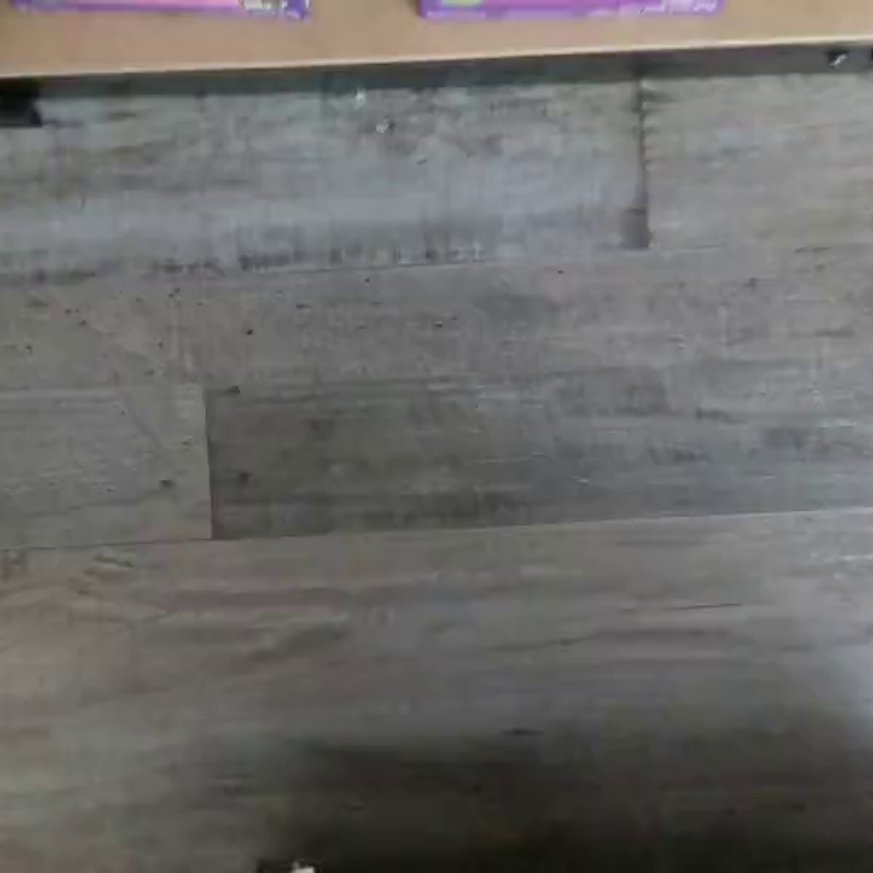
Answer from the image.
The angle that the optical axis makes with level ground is 89°.
